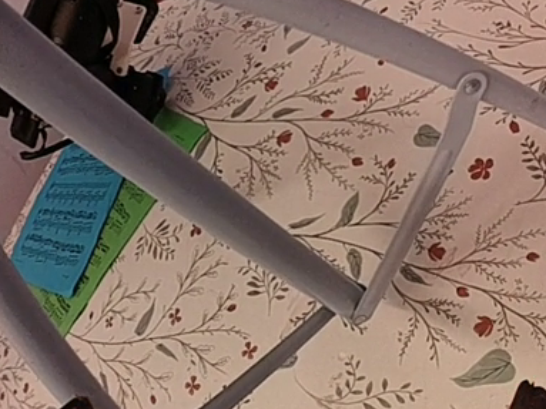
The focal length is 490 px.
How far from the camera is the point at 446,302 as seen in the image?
260 mm

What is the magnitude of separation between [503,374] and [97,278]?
0.381m

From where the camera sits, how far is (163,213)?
45.0cm

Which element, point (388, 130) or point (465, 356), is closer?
point (465, 356)

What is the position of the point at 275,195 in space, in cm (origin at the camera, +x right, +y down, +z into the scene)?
(0.2, -0.7, 37.7)

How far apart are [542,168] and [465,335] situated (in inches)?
4.32

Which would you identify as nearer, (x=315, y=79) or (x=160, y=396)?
(x=160, y=396)

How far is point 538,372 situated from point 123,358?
32.0 cm

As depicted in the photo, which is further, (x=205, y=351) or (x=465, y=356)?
(x=205, y=351)

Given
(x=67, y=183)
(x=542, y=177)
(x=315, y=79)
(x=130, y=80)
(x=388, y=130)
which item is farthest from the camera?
(x=67, y=183)

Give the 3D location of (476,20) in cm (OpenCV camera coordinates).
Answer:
(16.0, -14.5, 34.1)

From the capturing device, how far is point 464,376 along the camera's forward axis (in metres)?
0.235

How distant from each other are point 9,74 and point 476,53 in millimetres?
319

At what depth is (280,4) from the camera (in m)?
0.120

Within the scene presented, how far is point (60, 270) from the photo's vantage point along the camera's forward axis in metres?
0.512

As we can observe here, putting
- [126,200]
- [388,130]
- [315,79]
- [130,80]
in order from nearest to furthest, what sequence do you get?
1. [388,130]
2. [315,79]
3. [130,80]
4. [126,200]

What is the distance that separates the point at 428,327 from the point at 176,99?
39.3cm

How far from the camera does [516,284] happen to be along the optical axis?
240mm

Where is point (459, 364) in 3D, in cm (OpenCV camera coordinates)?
(9.9, 8.7, 23.9)

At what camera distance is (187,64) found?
22.32 inches

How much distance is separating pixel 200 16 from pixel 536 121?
0.536 m

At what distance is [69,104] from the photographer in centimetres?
12.5

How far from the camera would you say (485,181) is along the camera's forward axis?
280mm
